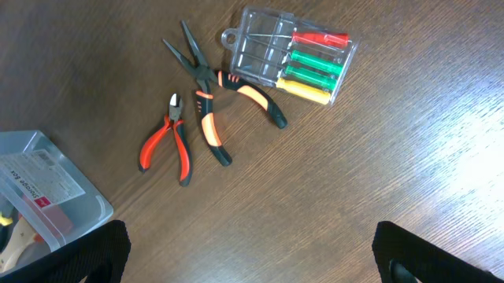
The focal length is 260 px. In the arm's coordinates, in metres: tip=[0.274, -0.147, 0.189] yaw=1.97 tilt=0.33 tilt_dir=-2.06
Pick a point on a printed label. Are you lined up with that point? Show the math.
Printed label: at (44, 181)
Spot straight below the gripper: (288, 142)
Gap right in the picture ≈ -0.282 m
Gap up in the picture ≈ -0.051 m
Picture right, in the arm's axes = (cos(yaw), sin(yaw)) = (cos(1.97), sin(1.97)) = (-0.389, 0.921)
Picture up, in the arm's axes = (-sin(yaw), cos(yaw)) = (-0.921, -0.389)
Move = gap right × picture right + gap up × picture up = -0.282 × (-0.389, 0.921) + (-0.051) × (-0.921, -0.389) = (0.157, -0.240) m
Target = tip + move = (0.274, -0.147) + (0.157, -0.240) = (0.431, -0.387) m
Length of the move = √(0.157² + (-0.240)²) = 0.287 m
Lined up (within 0.02 m)? 0.287 ≥ 0.02, so no
